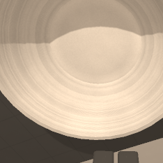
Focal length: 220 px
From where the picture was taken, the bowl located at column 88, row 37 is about 15.9 cm away.
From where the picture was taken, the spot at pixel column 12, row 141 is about 23.2 cm away.
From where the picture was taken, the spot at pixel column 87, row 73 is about 17.4 cm away.
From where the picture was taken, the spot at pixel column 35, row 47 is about 16.3 cm away.
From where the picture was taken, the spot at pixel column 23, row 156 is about 24.2 cm away.
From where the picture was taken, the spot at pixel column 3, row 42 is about 14.6 cm away.
